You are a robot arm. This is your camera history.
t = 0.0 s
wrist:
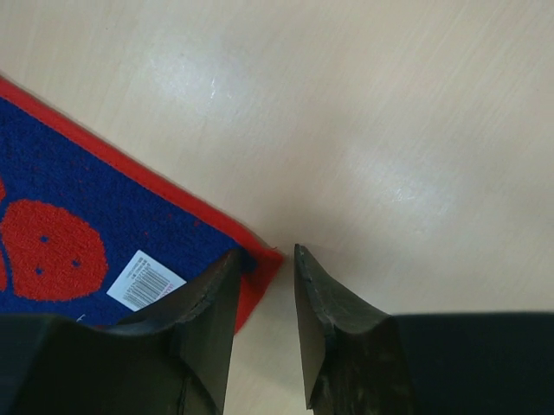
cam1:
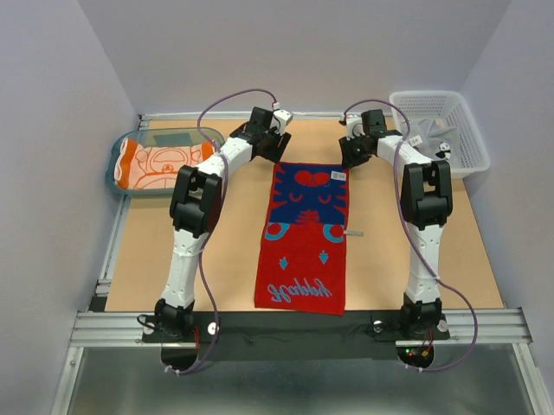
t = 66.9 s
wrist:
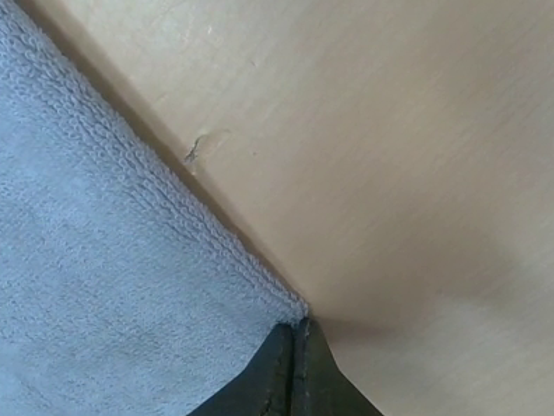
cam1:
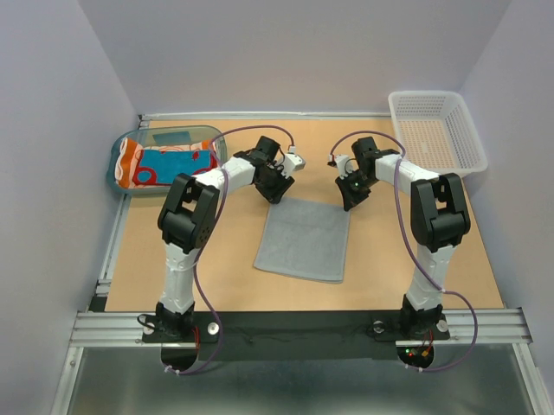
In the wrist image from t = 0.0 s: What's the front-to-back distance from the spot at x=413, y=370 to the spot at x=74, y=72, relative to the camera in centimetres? Approx. 11.2 cm.
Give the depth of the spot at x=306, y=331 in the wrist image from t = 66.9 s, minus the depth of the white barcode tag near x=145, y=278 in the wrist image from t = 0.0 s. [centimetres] -3.0 cm.
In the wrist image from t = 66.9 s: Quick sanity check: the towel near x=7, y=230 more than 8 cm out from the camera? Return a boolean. True
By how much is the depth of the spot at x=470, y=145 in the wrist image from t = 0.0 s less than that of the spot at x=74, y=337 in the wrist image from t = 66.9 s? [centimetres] 3.0 cm.
